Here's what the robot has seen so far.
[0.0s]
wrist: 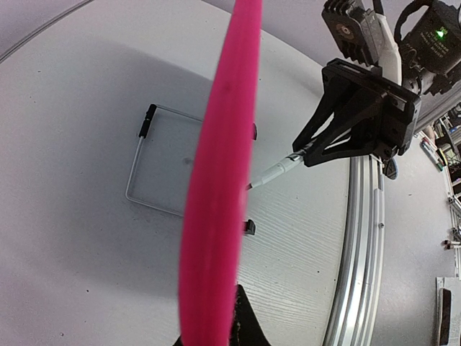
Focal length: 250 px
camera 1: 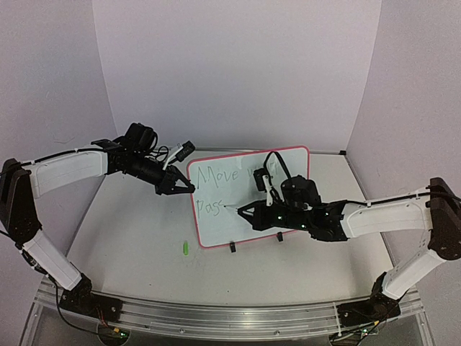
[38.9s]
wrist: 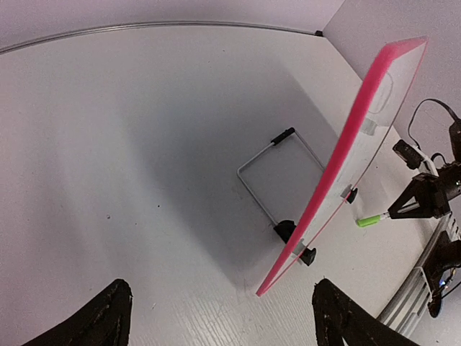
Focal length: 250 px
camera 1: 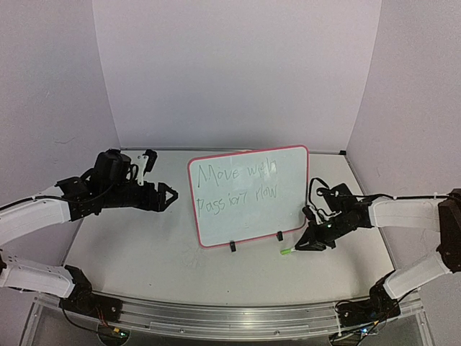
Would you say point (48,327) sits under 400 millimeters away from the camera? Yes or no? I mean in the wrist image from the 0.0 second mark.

Yes.

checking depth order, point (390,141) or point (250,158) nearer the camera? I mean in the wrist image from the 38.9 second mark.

Point (250,158).

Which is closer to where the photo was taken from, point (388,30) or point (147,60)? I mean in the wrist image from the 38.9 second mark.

Point (147,60).

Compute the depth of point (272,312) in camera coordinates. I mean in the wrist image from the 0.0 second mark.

282 millimeters.

